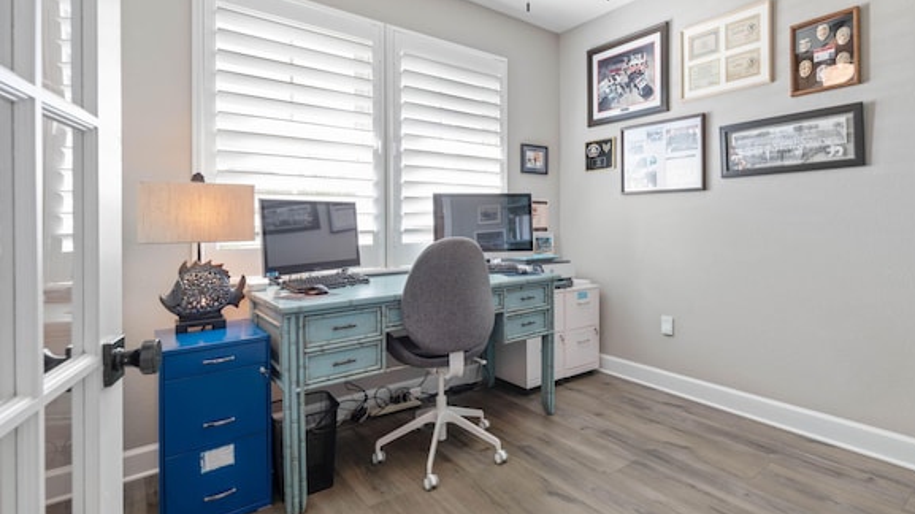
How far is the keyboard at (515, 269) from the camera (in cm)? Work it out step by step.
Opposite edges: (488, 268), (542, 269)
Real size ≈ 33.7 cm
Size in pixels = sqrt((542 - 488)^2 + (269 - 268)^2) = 54 px
Focal length ≈ 460 px
Depth = focal length * real size / size in pixels = 460 * 33.7 / 54 = 287.1 cm
